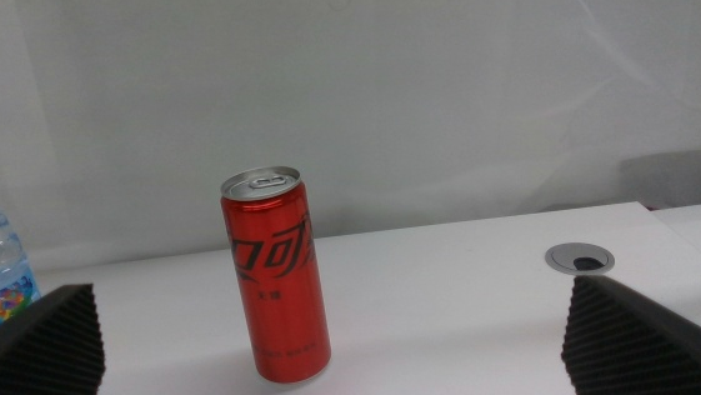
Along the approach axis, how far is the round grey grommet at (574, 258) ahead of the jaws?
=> 34.5 cm.
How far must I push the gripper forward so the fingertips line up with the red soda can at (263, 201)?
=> 21.7 cm.
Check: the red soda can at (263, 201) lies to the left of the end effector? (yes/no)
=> Yes.
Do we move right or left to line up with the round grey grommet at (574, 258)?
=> Right.
